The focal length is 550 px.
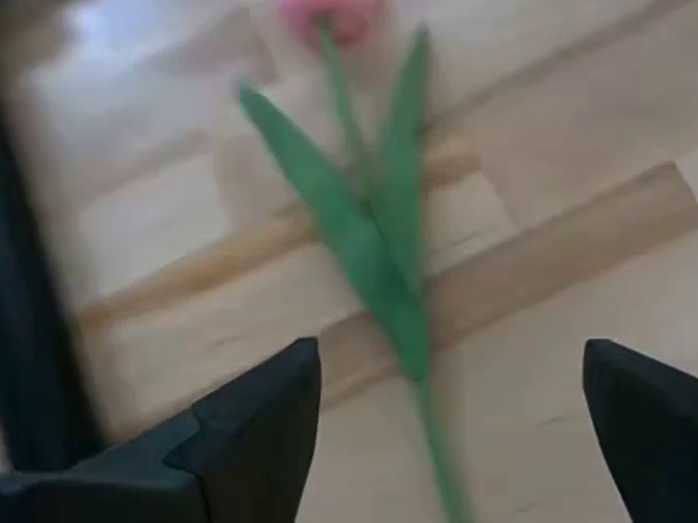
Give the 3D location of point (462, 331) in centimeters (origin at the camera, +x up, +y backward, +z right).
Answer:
(-2.1, -16.2, 3.4)

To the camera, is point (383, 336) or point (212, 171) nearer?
point (383, 336)

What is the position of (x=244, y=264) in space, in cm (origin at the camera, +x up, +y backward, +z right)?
(-0.1, -18.3, -3.4)

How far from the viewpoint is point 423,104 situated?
17.9cm

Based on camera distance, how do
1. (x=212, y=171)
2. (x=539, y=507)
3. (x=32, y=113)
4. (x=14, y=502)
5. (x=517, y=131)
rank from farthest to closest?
(x=32, y=113), (x=212, y=171), (x=517, y=131), (x=539, y=507), (x=14, y=502)

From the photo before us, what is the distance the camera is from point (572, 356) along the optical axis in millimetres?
152

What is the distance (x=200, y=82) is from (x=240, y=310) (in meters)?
0.08

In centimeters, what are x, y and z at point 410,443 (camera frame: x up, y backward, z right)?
(-5.4, -15.9, 1.8)

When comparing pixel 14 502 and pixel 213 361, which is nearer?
pixel 14 502

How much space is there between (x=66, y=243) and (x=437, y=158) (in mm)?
132

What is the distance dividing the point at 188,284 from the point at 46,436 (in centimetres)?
6.1

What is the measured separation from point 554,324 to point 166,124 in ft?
0.49

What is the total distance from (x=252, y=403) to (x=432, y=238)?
104 mm

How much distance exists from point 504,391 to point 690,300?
0.197 ft

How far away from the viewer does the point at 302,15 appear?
0.590 ft

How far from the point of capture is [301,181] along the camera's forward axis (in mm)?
181

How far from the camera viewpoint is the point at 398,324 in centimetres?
16.4

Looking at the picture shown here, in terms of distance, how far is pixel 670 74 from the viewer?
16.1cm

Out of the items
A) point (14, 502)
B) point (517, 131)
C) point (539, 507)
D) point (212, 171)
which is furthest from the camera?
point (212, 171)

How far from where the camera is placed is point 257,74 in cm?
19.6

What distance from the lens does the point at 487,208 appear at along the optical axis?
167 mm

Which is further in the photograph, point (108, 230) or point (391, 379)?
point (108, 230)

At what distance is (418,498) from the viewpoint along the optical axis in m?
0.15
